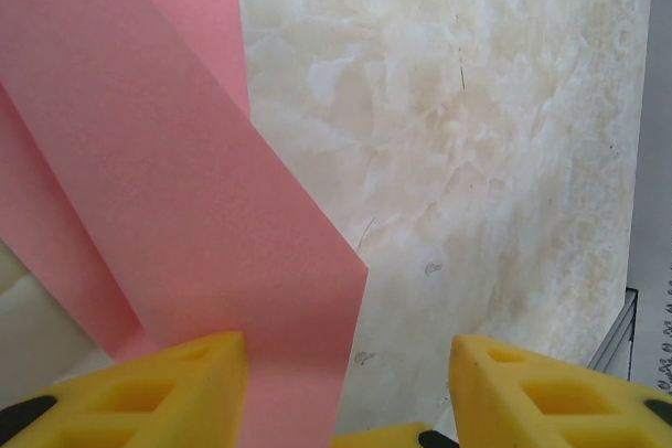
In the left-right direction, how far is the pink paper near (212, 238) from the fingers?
29 mm left
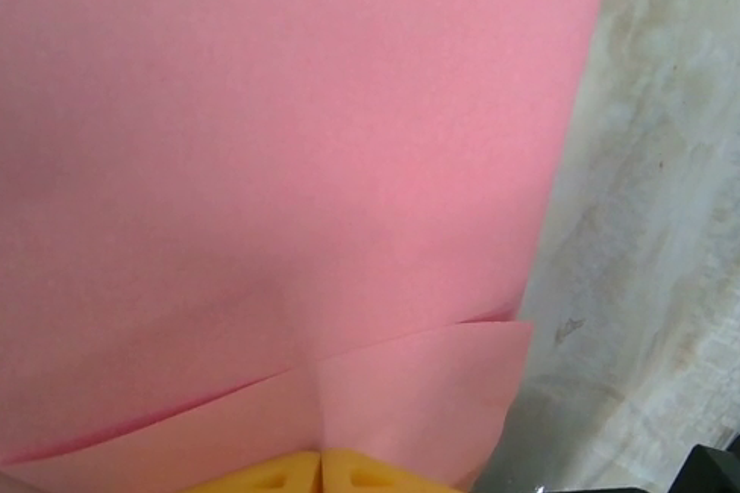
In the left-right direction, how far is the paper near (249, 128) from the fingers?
7 mm left
